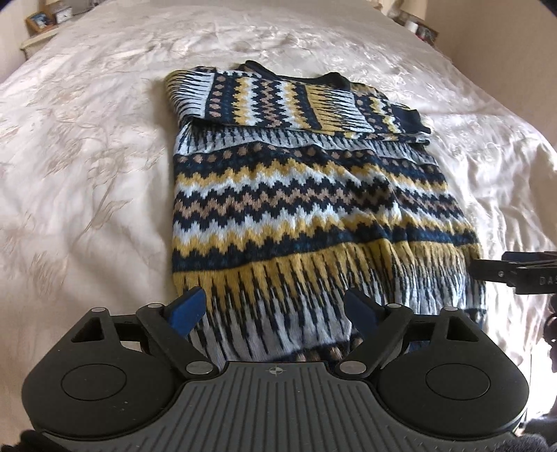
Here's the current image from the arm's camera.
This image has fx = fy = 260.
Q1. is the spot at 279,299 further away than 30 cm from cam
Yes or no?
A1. no

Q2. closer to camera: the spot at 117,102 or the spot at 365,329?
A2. The spot at 365,329 is closest.

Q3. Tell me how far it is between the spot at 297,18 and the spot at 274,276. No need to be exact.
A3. Best guess: 91 cm.

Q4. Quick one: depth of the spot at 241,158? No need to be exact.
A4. Roughly 27 cm.

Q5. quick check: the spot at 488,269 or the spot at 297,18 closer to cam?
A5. Looks like the spot at 488,269.

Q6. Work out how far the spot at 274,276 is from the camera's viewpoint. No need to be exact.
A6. About 21 cm.

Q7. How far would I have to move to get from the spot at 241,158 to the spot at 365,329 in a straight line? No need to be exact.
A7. approx 22 cm

